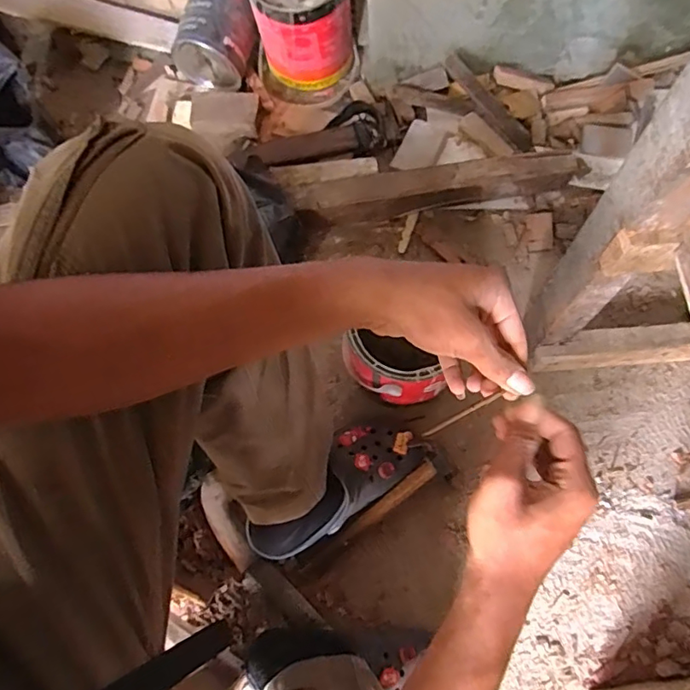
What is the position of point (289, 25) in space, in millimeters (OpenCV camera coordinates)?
(-77, -460, 808)

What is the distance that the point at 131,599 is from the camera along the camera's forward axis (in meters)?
0.373

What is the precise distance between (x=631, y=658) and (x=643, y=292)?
51.9 centimetres

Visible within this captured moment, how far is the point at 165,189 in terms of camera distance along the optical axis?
34.6 cm

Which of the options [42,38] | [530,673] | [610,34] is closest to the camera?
[530,673]

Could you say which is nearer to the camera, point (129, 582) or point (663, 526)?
point (129, 582)

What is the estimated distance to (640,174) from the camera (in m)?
0.419

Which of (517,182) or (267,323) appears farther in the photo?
(517,182)

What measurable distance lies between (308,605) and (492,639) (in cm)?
43.6

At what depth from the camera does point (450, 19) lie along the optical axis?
0.858 m

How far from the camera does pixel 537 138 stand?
85.1cm

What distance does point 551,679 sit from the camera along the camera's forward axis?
62.4 centimetres

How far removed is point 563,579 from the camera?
2.157 feet

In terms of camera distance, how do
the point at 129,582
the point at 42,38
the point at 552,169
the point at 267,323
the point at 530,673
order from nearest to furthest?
the point at 267,323 → the point at 129,582 → the point at 530,673 → the point at 552,169 → the point at 42,38

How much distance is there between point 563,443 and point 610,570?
46.0 centimetres

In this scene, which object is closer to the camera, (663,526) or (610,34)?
(663,526)

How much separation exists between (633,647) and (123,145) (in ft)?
2.522

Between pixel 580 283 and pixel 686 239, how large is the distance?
12.7cm

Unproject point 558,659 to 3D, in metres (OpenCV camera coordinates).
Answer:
(0.274, 0.405, 0.631)

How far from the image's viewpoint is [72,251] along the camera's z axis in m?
0.339

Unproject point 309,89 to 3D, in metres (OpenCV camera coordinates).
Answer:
(-0.057, -0.428, 0.929)

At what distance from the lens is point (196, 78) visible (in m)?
0.932

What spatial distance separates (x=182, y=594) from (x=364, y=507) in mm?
254
